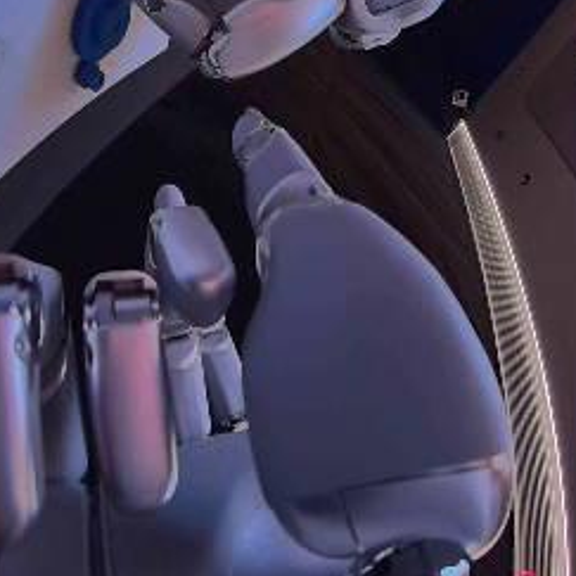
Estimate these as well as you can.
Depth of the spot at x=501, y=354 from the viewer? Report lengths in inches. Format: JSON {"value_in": 69.5}
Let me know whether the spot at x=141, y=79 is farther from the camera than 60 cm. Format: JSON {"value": false}
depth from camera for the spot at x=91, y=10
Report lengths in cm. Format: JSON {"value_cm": 16.3}
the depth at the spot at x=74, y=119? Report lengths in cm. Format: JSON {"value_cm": 24.2}
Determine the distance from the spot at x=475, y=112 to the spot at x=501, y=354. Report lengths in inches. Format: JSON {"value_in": 75.2}
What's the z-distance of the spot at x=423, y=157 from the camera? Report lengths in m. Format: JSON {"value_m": 2.071}
